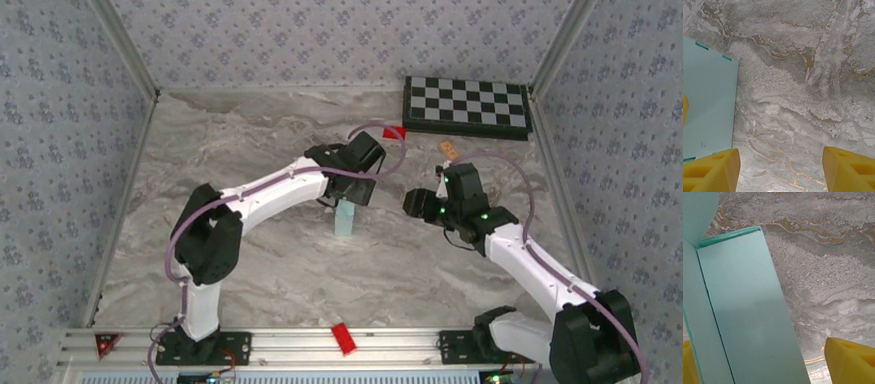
distance camera to the paper box at pixel <750, 312>	3 in
Up/down to aim the fingers at the paper box at pixel <750, 312> (camera frame)	up
